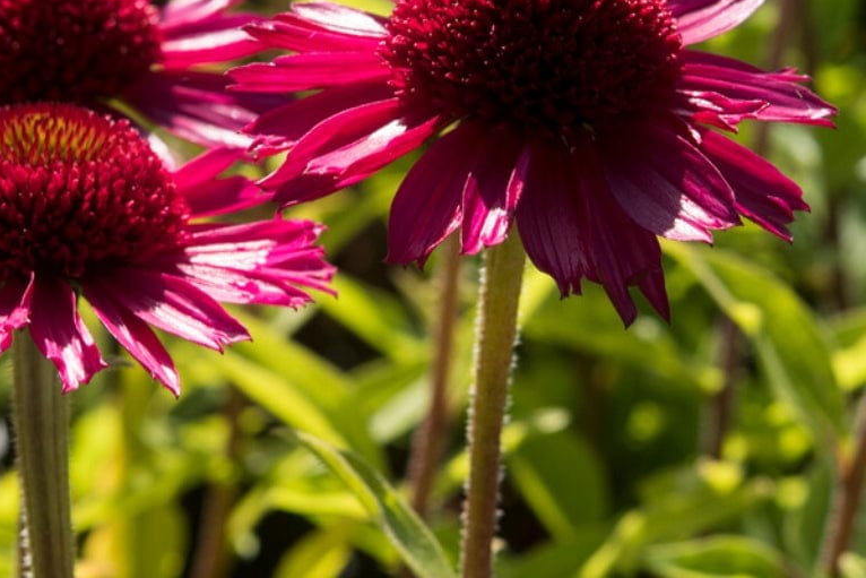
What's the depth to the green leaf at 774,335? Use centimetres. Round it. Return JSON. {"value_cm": 50}
